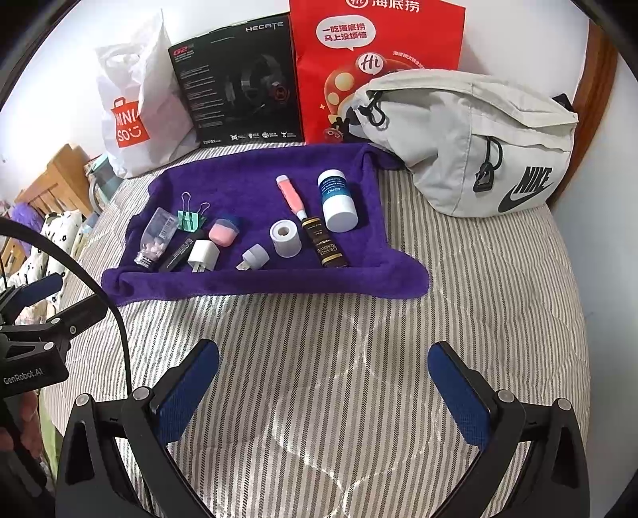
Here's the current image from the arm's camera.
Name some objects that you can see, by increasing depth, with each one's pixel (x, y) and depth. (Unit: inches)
beige Nike bag: [474, 145]; 7.7 in
white charger: [204, 256]; 9.7 in
white pill bottle: [339, 211]; 9.9 in
white tape roll: [284, 234]; 10.2 in
clear plastic bottle: [162, 227]; 10.5 in
green binder clip: [189, 221]; 11.4 in
purple towel: [243, 185]; 13.1 in

